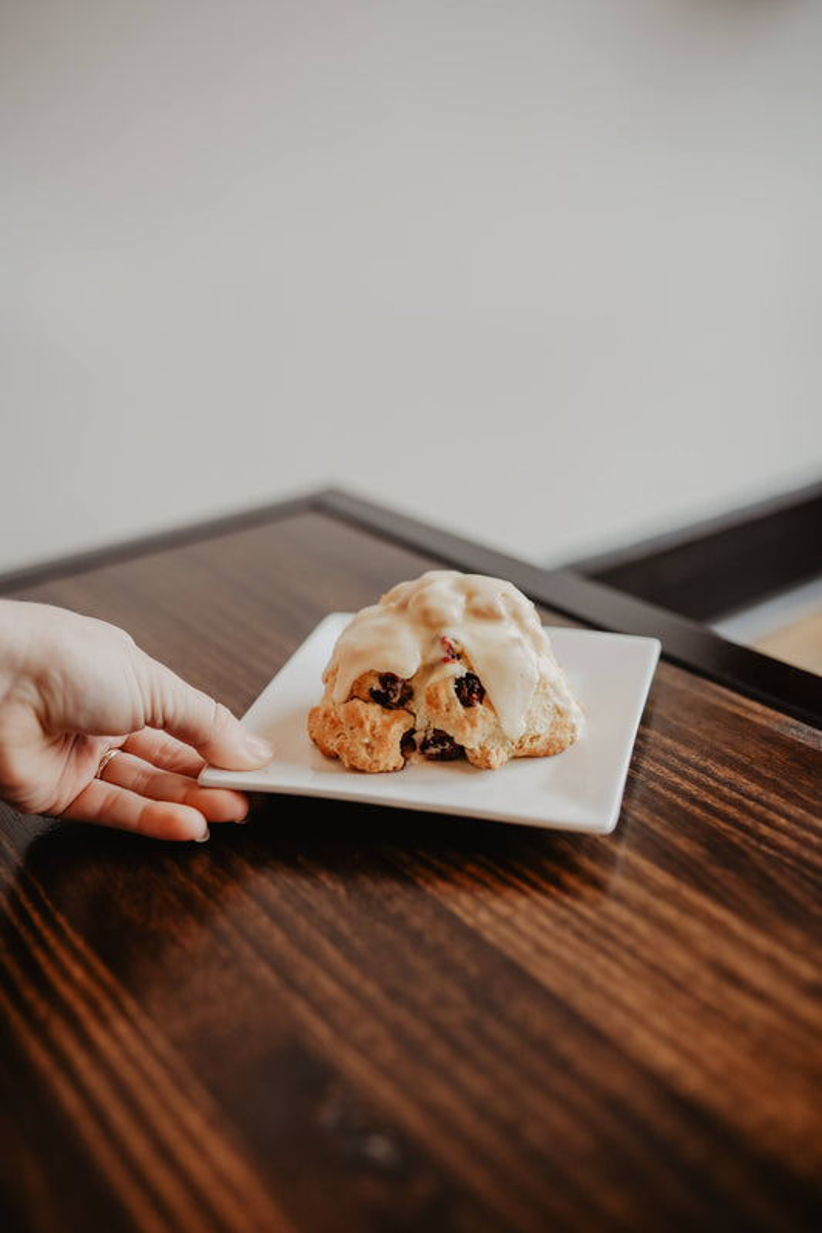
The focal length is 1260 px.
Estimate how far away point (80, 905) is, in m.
0.439
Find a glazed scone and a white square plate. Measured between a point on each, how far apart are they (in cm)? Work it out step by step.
Glazed scone: pixel (444, 678), depth: about 48.3 cm
White square plate: pixel (463, 783), depth: about 46.8 cm
Difference across the image: about 3.9 cm
Depth difference = 48.3 - 46.8 = 1.5 cm
Total distance = sqrt(difference across the image^2 + depth difference^2) = sqrt(3.9^2 + 1.5^2) = 4.2 cm
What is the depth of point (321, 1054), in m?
0.378
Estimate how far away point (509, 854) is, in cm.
44.9
